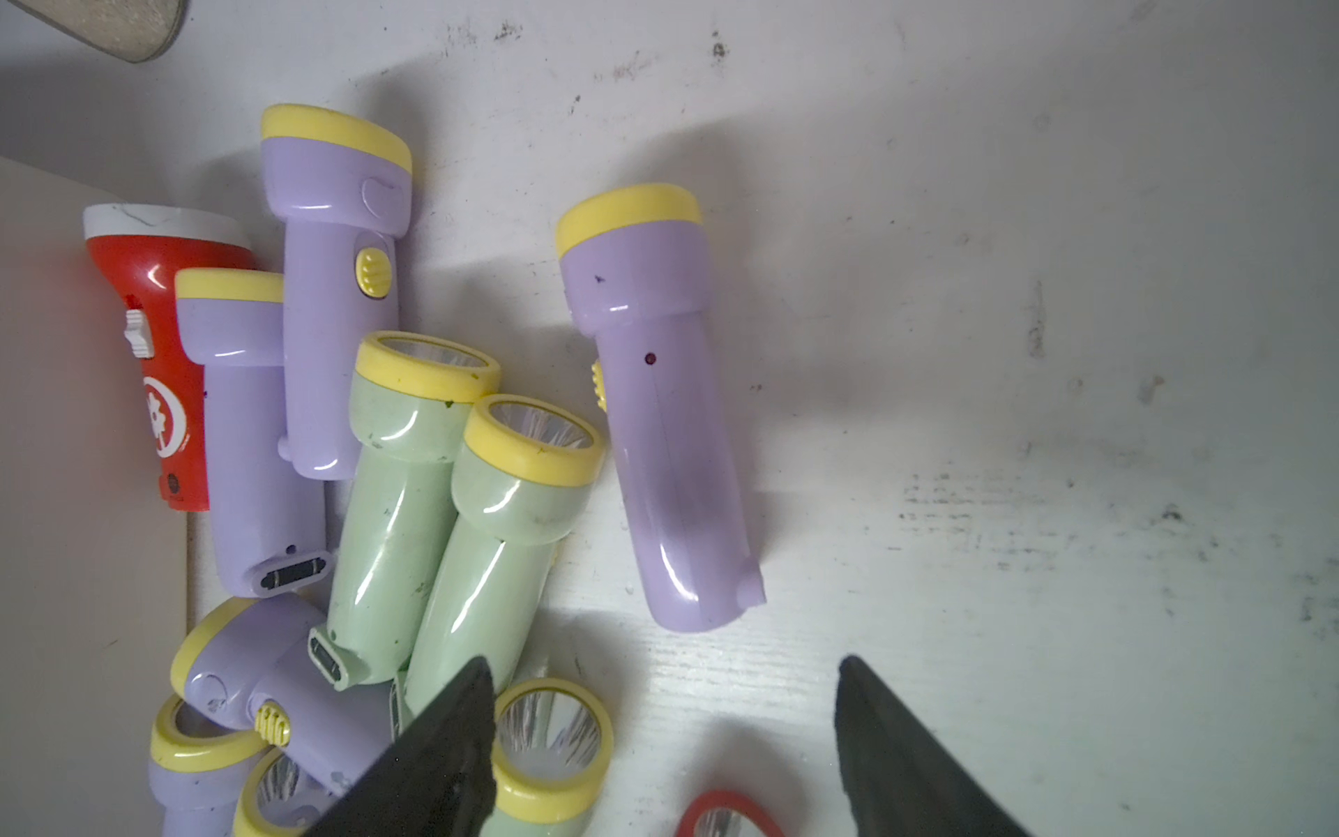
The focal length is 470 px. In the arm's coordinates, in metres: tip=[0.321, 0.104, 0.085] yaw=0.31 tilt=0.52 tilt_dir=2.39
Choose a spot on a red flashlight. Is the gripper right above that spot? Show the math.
Red flashlight: pixel (141, 239)
Where the gripper would land: (706, 601)
Offset right in the picture: about -0.216 m
Offset up in the picture: about 0.110 m
Picture right, in the arm's axes = (cos(yaw), sin(yaw)) = (cos(0.31), sin(0.31)) = (0.952, 0.305)
Picture up, in the arm's axes = (-sin(yaw), cos(yaw)) = (-0.305, 0.952)
Move = offset right * picture right + offset up * picture up = -0.216 * (0.952, 0.305) + 0.110 * (-0.305, 0.952) = (-0.239, 0.039) m
Target = tip + move = (0.321, 0.104) + (-0.239, 0.039) = (0.082, 0.143) m
Distance to move = sqrt((-0.239)^2 + 0.039^2) = 0.242 m
Lined up (within 0.02 m)? 0.242 >= 0.02, so no
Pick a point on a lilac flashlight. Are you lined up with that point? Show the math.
Lilac flashlight: pixel (634, 259)
Where the gripper would land: (706, 601)
Offset right in the picture: about -0.018 m
Offset up in the picture: about 0.089 m
Picture right, in the arm's axes = (cos(yaw), sin(yaw)) = (cos(0.31), sin(0.31)) = (0.952, 0.305)
Picture up, in the arm's axes = (-sin(yaw), cos(yaw)) = (-0.305, 0.952)
Move = offset right * picture right + offset up * picture up = -0.018 * (0.952, 0.305) + 0.089 * (-0.305, 0.952) = (-0.044, 0.079) m
Target = tip + move = (0.321, 0.104) + (-0.044, 0.079) = (0.277, 0.183) m
Distance to move = sqrt((-0.044)^2 + 0.079^2) = 0.090 m
Lined up (within 0.02 m)? 0.090 >= 0.02, so no
